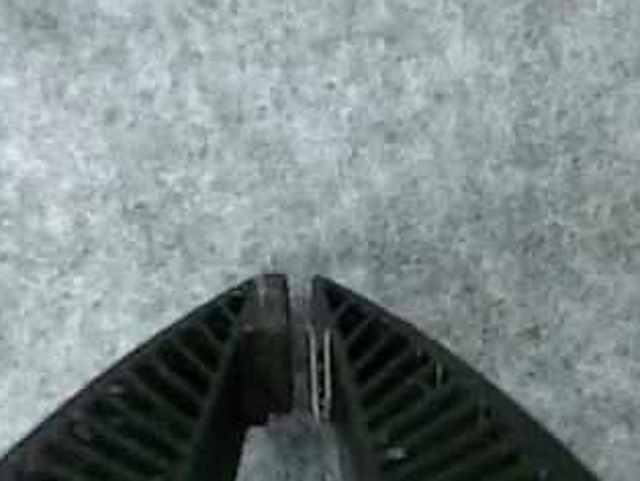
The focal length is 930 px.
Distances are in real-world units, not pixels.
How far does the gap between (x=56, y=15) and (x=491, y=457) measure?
0.363ft

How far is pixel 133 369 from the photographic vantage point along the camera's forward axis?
111 millimetres

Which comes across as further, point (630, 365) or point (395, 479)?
point (630, 365)

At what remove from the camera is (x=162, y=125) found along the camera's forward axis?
164 millimetres

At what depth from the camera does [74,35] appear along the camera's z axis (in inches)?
6.38

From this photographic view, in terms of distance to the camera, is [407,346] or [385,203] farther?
[385,203]

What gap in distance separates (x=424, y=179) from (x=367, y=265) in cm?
1.8

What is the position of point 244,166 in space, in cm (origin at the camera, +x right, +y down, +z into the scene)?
(-1.3, -1.3, 16.4)

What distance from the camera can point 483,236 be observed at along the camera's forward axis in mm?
165

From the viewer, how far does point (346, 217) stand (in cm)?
16.5

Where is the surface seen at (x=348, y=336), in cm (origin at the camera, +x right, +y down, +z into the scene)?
(0.4, 1.3, 12.4)

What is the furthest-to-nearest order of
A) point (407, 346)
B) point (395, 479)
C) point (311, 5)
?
point (311, 5), point (407, 346), point (395, 479)

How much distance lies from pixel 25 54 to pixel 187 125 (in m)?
0.031

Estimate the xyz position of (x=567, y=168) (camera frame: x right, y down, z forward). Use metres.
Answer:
(0.044, -0.013, 0.164)

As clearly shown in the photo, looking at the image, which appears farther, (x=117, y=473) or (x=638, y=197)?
(x=638, y=197)

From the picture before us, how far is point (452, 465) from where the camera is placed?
0.097 meters

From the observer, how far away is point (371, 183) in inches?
6.47

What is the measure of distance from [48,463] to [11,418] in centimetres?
7.8

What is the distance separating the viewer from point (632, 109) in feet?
0.532

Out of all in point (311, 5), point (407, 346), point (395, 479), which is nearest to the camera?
point (395, 479)

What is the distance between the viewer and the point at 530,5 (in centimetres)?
16.1

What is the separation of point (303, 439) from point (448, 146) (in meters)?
0.058

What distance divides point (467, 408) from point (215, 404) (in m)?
0.029
